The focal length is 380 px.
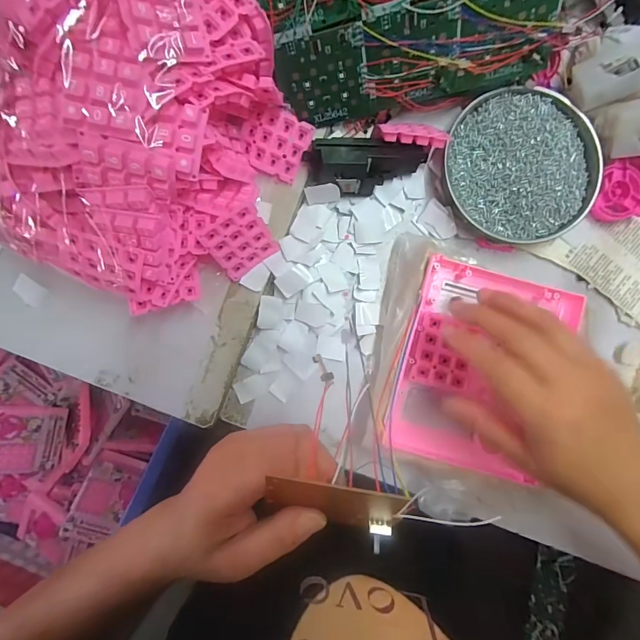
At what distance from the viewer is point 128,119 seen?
0.232 m

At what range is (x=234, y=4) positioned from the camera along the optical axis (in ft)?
0.844

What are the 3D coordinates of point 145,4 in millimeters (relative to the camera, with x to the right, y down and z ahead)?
(-105, -190, 227)

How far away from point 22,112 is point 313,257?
222 millimetres

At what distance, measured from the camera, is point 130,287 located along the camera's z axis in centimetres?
28.6

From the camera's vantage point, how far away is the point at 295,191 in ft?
1.112

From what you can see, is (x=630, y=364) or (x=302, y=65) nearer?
(x=302, y=65)

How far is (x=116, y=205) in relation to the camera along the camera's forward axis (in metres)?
0.260

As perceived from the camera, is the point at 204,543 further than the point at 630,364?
No

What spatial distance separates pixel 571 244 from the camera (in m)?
0.351

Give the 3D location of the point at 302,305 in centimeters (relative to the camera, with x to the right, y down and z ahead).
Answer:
(-1.6, -1.3, 34.4)

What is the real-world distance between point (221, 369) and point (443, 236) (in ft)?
0.772

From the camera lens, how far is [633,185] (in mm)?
337

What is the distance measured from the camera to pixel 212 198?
30.5 centimetres

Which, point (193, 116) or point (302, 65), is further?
point (302, 65)

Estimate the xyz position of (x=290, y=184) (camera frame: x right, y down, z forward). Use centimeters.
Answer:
(-2.6, -12.1, 33.6)

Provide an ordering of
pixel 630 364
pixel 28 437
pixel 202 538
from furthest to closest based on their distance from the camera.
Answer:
1. pixel 28 437
2. pixel 630 364
3. pixel 202 538

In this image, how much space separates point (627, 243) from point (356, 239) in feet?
0.831

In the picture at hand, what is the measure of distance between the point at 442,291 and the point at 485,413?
4.46 inches

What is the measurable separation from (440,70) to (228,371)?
12.10 inches

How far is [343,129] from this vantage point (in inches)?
13.66

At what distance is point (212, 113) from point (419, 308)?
0.757ft

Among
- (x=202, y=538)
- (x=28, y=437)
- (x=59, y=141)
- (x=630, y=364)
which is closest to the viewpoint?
(x=202, y=538)
